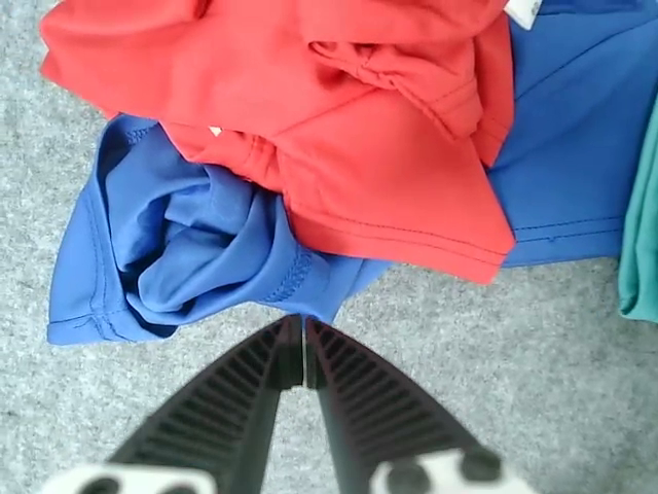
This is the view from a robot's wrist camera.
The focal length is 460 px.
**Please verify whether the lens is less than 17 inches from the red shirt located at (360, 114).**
Yes

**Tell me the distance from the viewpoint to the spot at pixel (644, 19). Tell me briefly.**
7.4 inches or so.

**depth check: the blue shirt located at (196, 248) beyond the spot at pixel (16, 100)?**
No

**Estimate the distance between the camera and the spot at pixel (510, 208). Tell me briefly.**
Maybe 8.4 inches.

